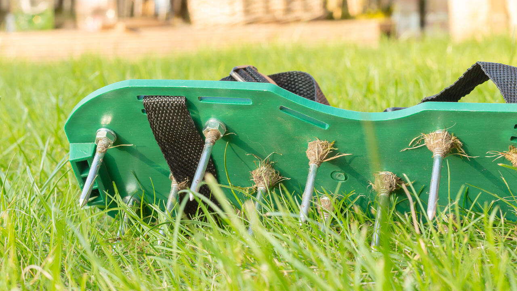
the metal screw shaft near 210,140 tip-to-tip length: 0.050 metres
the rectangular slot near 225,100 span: 0.031 metres
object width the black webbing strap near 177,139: 0.025 metres
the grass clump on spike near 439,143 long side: 0.039 metres
